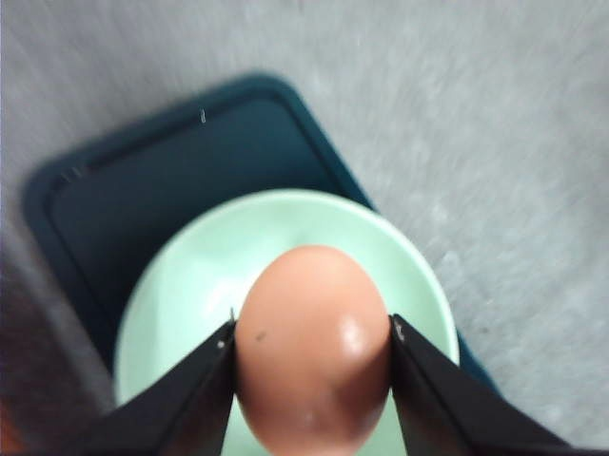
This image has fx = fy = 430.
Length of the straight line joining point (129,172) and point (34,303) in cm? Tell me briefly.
Point (129,172) and point (34,303) are 8.1 centimetres apart.
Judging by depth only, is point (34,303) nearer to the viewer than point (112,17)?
Yes
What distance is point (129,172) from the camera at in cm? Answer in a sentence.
The distance between the camera and point (129,172) comes out to 23.8 centimetres.
